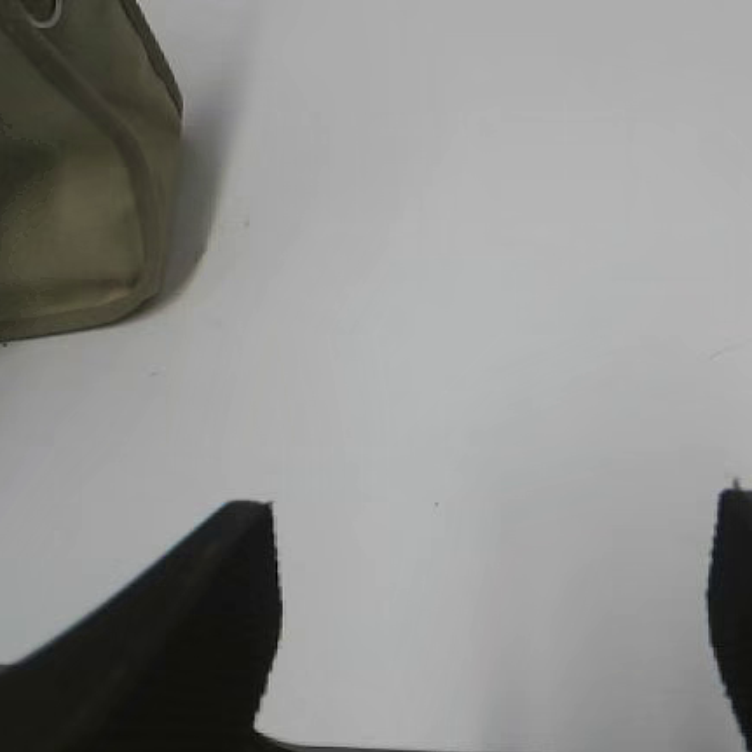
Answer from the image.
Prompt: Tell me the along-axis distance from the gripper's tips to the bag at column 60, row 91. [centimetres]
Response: Around 26.6 cm

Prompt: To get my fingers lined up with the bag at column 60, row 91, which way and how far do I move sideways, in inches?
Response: 6.6 in to the left

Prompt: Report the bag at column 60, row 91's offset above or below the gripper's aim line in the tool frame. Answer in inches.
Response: 1.5 in up

